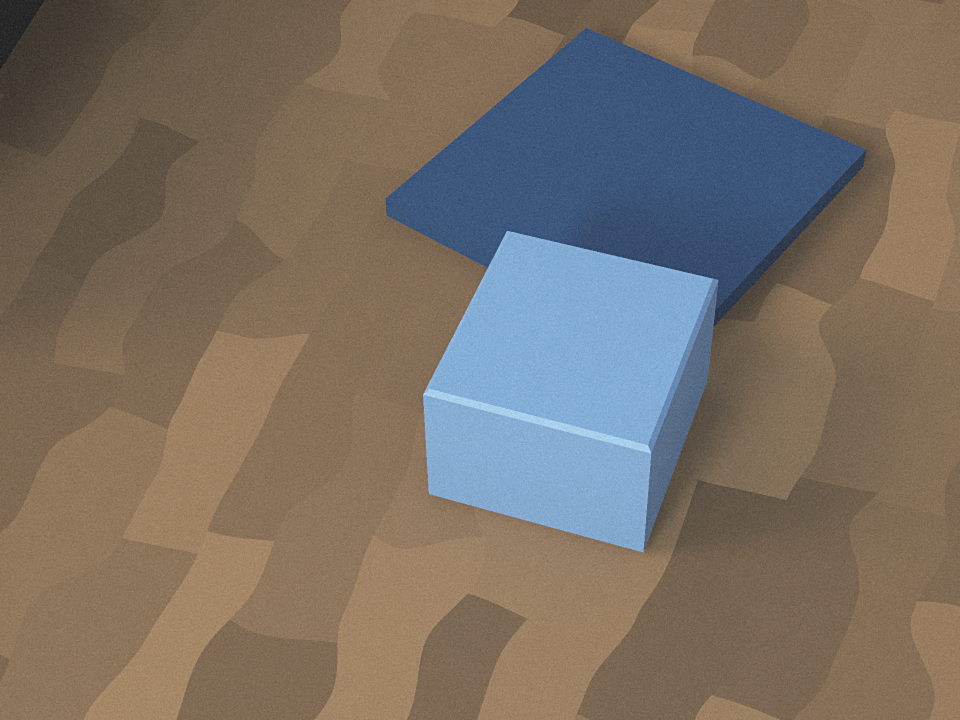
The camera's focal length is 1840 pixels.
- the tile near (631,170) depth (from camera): 0.479 metres
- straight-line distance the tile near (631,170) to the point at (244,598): 0.159 metres
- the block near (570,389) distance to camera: 0.387 metres
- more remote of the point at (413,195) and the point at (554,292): The point at (413,195)
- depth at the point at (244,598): 0.395 metres
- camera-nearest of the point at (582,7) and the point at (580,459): The point at (580,459)
